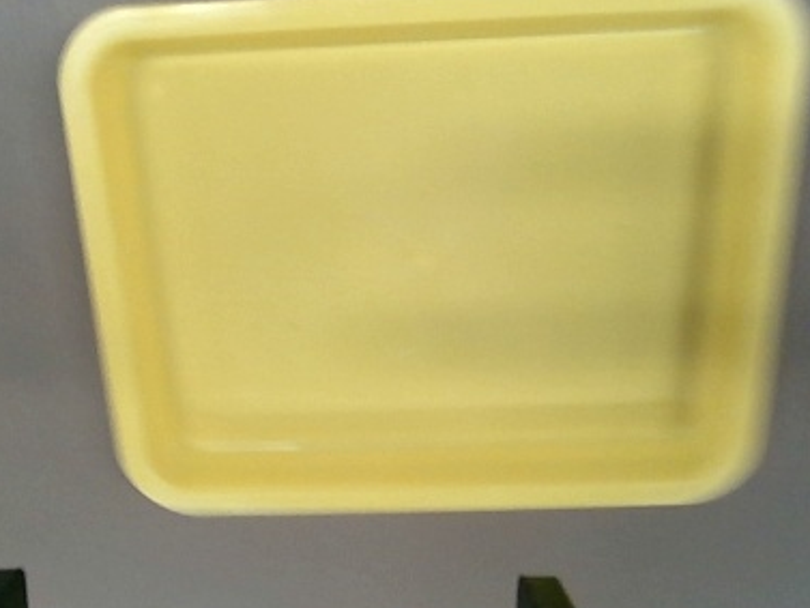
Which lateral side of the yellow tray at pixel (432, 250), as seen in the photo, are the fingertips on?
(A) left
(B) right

(A) left

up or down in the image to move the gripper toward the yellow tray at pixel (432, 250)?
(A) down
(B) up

(B) up

